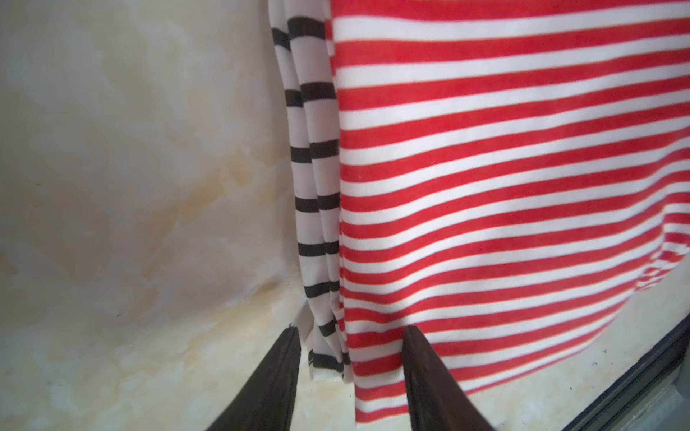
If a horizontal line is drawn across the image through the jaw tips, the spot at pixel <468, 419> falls below it.
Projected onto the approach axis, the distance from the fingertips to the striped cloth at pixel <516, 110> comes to 2.3 cm.
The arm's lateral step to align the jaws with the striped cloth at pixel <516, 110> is 5.7 cm right.
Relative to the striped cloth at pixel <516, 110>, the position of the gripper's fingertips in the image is lower.
